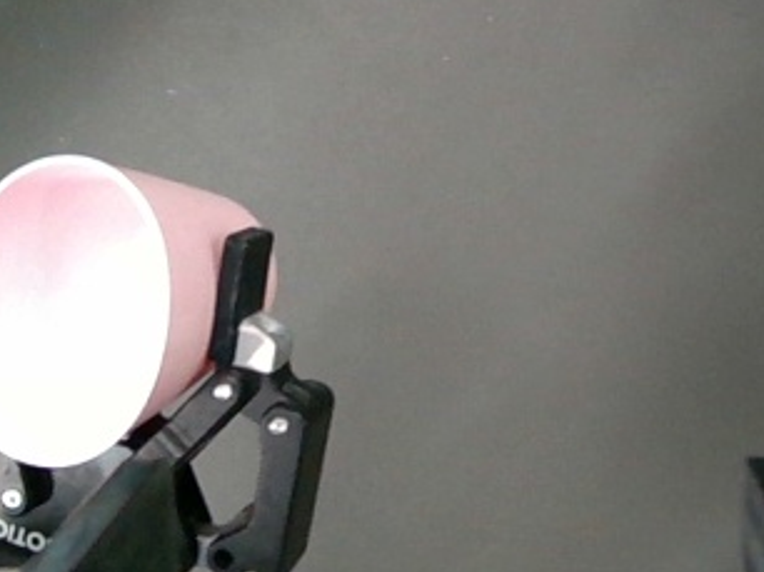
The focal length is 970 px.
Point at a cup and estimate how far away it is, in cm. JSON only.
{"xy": [73, 305], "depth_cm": 31.8}
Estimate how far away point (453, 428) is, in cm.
73.4
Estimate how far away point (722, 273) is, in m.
0.669
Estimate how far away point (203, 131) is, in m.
0.708
